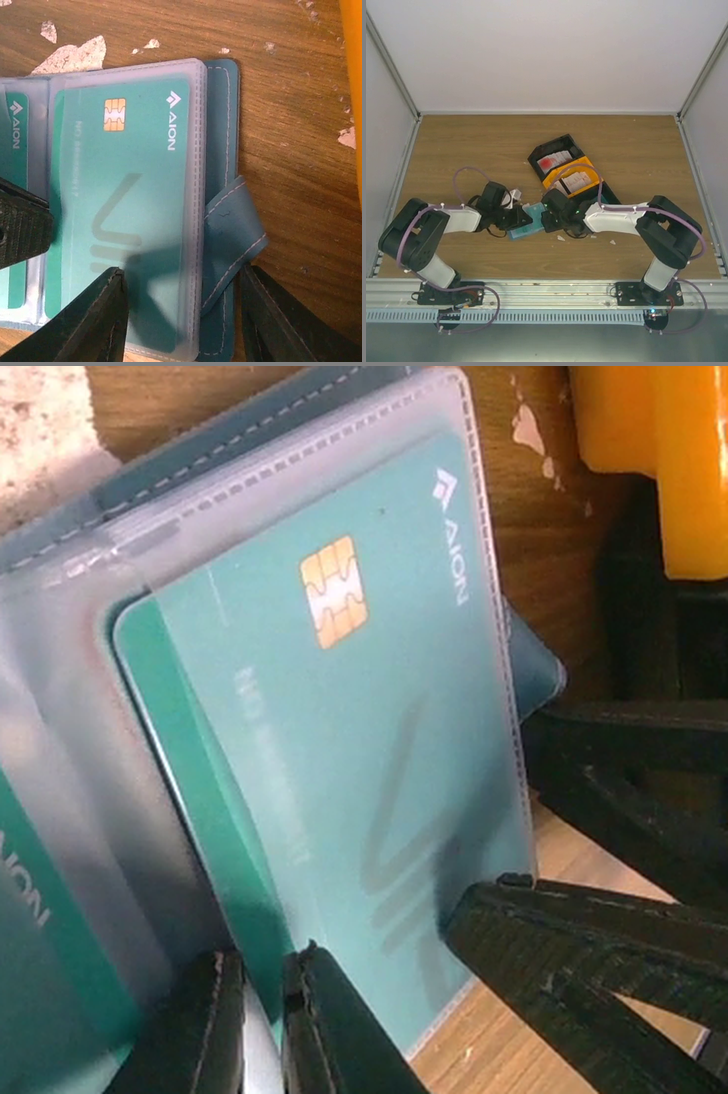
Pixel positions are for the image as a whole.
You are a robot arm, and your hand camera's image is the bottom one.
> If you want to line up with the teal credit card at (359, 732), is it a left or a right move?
Confirmed: right.
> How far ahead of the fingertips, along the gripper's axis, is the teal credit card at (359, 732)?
Roughly 14 mm ahead of the tips.
